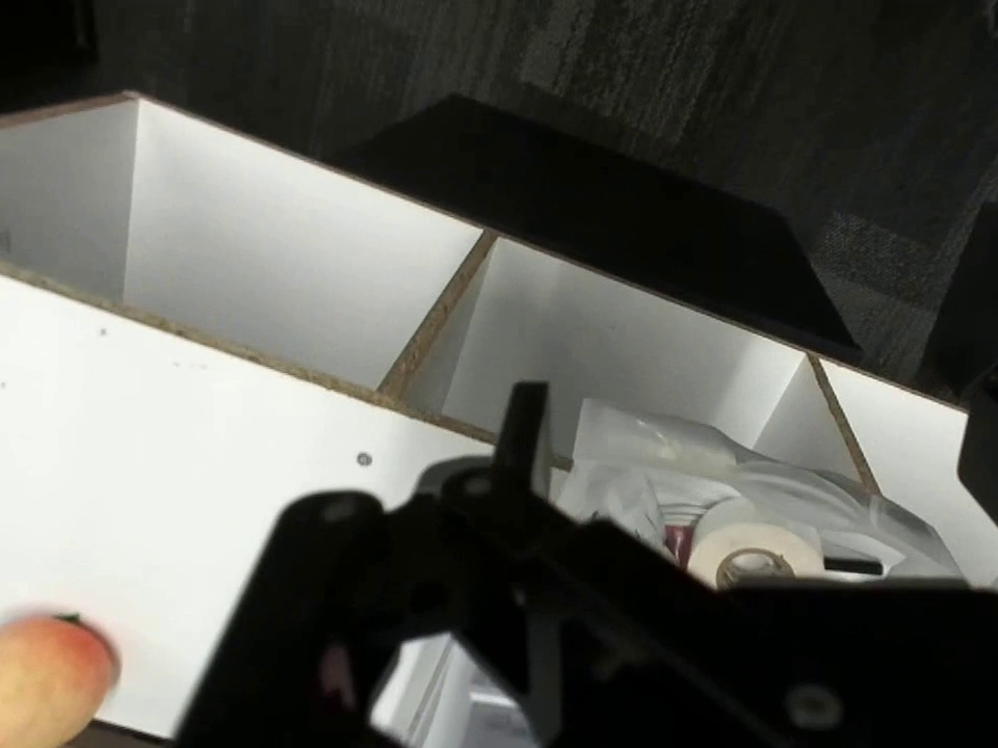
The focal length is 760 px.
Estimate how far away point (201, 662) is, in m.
0.46
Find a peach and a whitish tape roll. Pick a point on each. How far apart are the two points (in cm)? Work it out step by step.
Peach: at (28, 684), depth ≈ 40.5 cm
Whitish tape roll: at (749, 543), depth ≈ 30.8 cm
Difference in the image plane ≈ 37.7 cm
Depth difference = 40.5 − 30.8 = 9.7 cm
Total distance = √(difference in the image plane² + depth difference²) = √(37.7² + 9.7²) = 38.9 cm
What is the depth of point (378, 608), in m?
0.11
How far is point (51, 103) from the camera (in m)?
1.12
